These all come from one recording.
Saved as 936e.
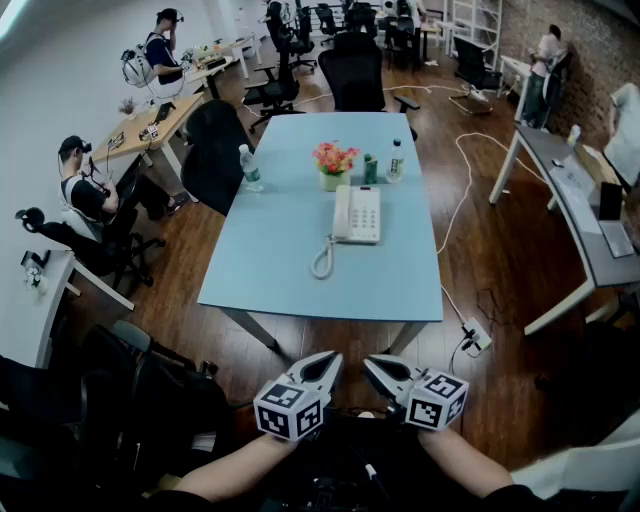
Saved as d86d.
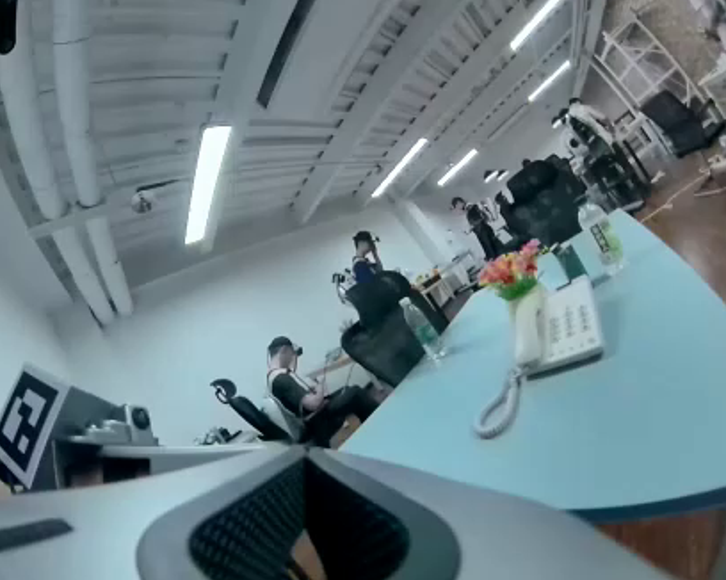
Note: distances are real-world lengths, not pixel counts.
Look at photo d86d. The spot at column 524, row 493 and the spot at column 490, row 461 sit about 0.09 m from each other.
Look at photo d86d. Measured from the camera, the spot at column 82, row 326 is 1.80 m away.
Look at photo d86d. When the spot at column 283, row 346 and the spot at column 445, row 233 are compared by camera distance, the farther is the spot at column 445, row 233.
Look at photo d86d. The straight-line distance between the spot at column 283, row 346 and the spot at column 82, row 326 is 2.20 m.
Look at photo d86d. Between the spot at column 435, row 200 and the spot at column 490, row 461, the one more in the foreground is the spot at column 490, row 461.
